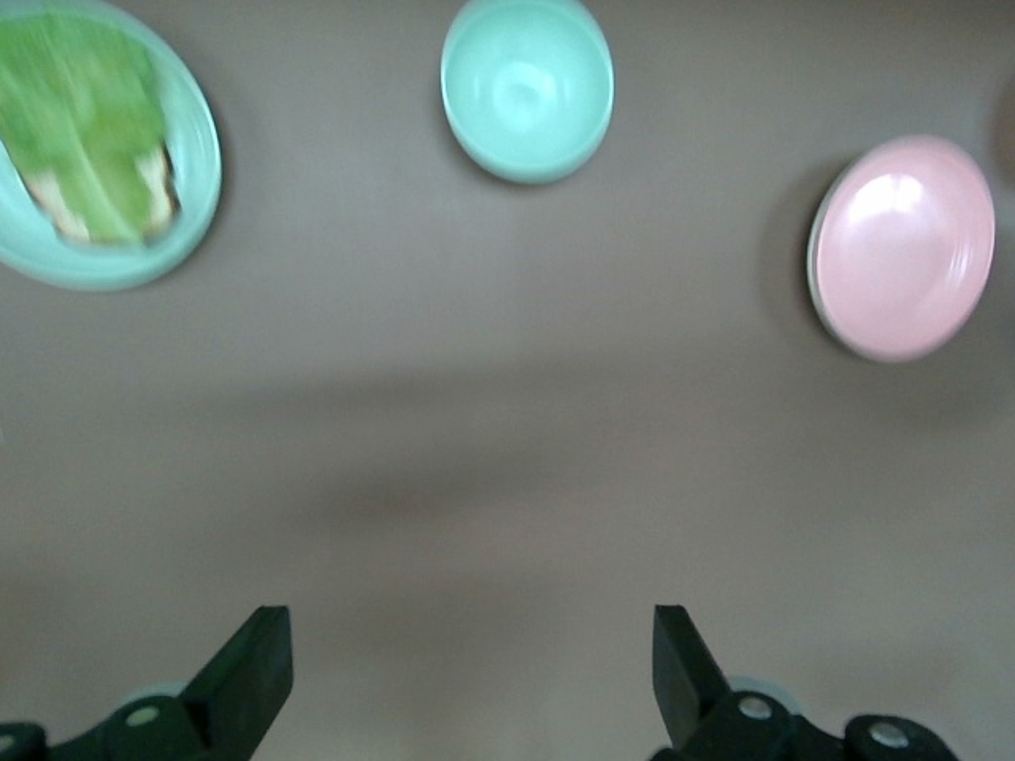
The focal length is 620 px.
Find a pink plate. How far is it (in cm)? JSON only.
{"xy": [900, 252], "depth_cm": 59.3}
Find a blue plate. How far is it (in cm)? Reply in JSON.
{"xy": [527, 67], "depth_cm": 50.9}
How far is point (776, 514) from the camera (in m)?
0.640
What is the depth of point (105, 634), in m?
0.554
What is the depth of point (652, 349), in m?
0.583
